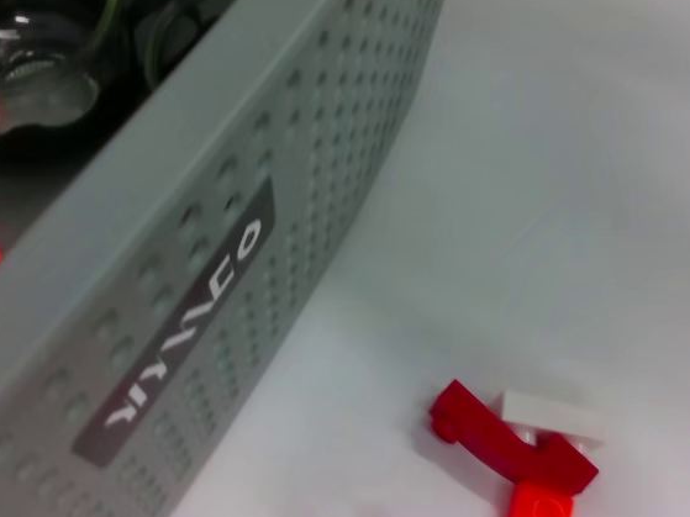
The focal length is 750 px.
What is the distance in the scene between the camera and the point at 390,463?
0.748 feet

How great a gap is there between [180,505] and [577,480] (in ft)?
0.373

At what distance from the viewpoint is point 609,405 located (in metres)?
0.241

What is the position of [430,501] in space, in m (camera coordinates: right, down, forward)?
(0.025, 0.071, 0.223)

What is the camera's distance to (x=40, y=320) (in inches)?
3.02

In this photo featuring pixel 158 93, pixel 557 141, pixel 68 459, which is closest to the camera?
pixel 158 93

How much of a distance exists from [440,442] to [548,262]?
75 mm

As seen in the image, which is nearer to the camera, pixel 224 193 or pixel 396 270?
pixel 224 193

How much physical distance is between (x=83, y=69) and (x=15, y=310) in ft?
0.556

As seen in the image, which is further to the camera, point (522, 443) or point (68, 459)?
point (522, 443)

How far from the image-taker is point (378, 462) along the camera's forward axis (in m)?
0.228

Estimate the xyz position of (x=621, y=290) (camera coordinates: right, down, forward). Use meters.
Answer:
(0.093, 0.011, 0.259)

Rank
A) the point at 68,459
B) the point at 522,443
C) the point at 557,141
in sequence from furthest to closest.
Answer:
the point at 557,141 → the point at 522,443 → the point at 68,459

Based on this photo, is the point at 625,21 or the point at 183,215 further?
the point at 625,21

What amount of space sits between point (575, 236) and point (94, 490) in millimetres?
189

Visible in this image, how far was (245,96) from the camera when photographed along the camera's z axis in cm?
9.2

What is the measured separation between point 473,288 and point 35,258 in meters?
0.192

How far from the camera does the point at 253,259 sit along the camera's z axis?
152mm

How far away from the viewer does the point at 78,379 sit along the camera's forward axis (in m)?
0.106

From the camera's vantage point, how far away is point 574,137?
28.7cm

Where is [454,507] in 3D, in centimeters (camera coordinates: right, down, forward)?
(3.2, 7.3, 22.3)

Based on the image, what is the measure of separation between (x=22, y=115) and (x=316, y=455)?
13.6cm

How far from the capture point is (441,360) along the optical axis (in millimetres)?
243
